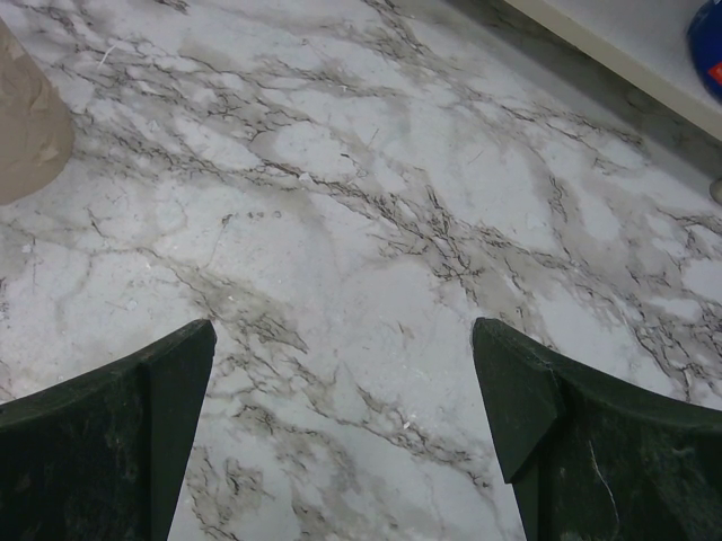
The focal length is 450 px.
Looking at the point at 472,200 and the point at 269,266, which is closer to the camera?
the point at 269,266

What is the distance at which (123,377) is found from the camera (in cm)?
9.4

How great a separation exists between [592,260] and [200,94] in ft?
1.085

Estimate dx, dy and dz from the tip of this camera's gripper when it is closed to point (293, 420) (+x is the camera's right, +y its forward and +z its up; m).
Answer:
(-0.036, 0.126, -0.074)

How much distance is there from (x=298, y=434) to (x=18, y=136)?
25.2 centimetres

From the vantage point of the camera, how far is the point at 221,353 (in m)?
0.284

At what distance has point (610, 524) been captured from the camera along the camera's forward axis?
0.242 ft

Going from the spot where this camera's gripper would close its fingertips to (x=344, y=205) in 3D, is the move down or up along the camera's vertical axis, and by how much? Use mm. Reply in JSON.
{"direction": "up", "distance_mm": 68}

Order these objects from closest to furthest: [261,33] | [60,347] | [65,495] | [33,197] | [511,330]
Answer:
[65,495]
[511,330]
[60,347]
[33,197]
[261,33]

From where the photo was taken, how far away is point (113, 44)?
0.357 meters

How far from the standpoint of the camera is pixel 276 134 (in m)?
0.344

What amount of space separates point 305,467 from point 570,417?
0.713 ft

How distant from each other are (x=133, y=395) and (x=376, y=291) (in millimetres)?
222

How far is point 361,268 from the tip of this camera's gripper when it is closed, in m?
0.165

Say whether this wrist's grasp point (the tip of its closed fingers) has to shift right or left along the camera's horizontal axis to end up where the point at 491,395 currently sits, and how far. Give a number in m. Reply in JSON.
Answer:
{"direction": "right", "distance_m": 0.045}

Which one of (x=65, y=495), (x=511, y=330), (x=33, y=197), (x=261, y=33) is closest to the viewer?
(x=65, y=495)

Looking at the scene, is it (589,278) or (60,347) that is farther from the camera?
(589,278)

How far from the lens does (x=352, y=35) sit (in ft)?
1.266

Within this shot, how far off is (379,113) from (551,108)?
5.92 inches

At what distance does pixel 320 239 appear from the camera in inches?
12.51

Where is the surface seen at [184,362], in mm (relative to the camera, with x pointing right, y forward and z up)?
(-50, 123, -25)

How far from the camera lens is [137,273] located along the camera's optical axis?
0.972 ft

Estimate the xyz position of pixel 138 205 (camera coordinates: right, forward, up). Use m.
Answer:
(-0.159, 0.312, 0.047)

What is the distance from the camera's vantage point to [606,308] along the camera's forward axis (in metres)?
0.322

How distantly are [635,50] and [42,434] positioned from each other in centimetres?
40.4

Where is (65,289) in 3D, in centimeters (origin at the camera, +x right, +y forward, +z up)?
(-19.5, 28.8, -1.1)

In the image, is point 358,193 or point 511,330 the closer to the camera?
point 511,330
